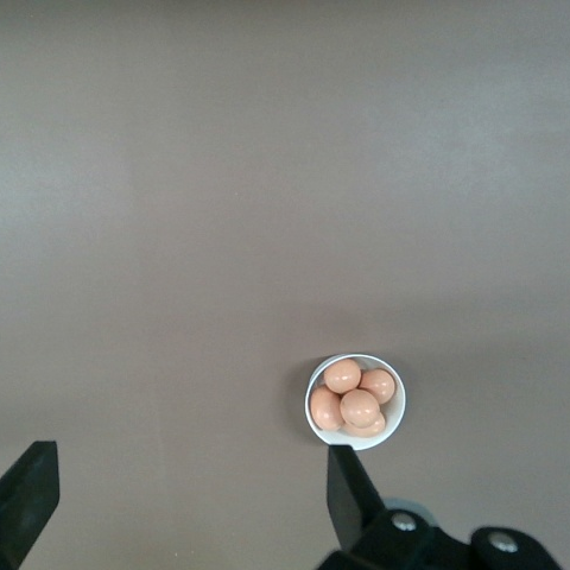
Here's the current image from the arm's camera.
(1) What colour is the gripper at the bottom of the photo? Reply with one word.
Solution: Black
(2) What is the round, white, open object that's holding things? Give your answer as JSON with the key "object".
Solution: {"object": "bowl"}
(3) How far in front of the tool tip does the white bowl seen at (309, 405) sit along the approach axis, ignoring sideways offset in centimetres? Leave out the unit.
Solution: 38.1
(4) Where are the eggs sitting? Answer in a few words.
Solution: In the bowl
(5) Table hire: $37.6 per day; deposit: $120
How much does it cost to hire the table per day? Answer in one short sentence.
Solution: Hiring the table costs $37.6 per day.
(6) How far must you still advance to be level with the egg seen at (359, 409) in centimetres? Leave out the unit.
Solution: 33.3
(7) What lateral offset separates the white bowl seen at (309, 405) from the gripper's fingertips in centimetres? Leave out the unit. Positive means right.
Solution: +11.4
